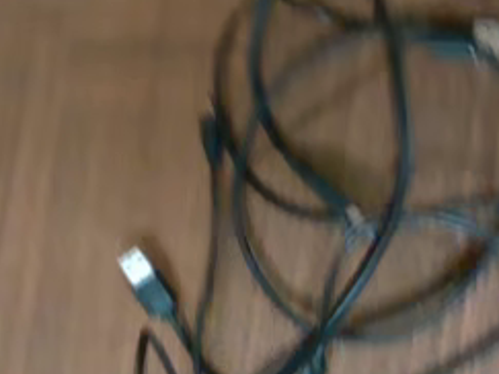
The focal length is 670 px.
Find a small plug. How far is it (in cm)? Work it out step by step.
Pixel: (152, 290)
Edge pixels: (125, 252), (170, 318)
Apparent size = √((170 − 125)² + (318 − 252)²) = 80 px
Real size ≈ 3.7 cm
Distance = focal length × real size ÷ apparent size = 670 × 3.7 ÷ 80 = 31.0 cm
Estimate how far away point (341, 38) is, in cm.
28.5
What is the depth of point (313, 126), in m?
0.28
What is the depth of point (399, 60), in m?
0.27
